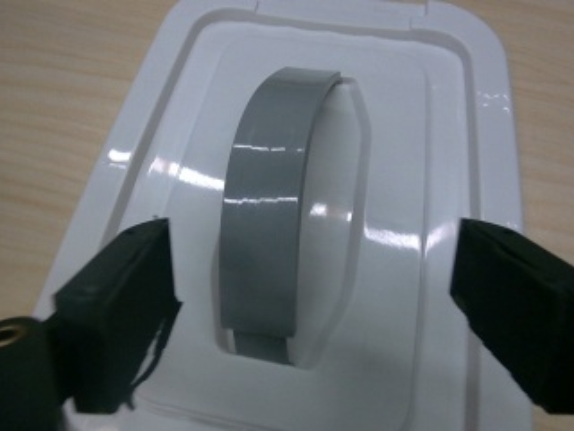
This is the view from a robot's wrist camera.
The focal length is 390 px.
Between the point at [33, 123] and the point at [429, 266], what's closest to the camera? the point at [429, 266]
I want to know how far the point at [13, 47] is from the camera. Measure in cm. 20.4 cm
Out of the lid @ [452, 135] and the point at [259, 29], which is closer in? the lid @ [452, 135]
What distance separates the point at [147, 72] from the camera? Measure in cm. 18.3 cm
